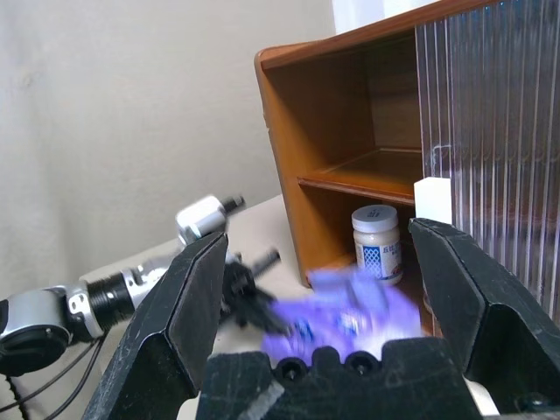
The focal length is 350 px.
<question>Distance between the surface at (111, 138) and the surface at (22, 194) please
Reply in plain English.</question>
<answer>Estimated: 228 millimeters.</answer>
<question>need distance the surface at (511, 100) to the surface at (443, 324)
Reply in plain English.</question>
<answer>Best guess: 204 millimeters.</answer>
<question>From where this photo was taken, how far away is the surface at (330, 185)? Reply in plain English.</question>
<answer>403 millimeters from the camera.</answer>
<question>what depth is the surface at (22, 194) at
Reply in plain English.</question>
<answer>It's 739 millimeters away.</answer>
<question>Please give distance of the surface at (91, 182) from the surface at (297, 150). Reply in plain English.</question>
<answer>About 590 millimeters, straight-line.</answer>
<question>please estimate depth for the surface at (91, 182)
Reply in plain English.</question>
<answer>Maybe 807 millimeters.</answer>
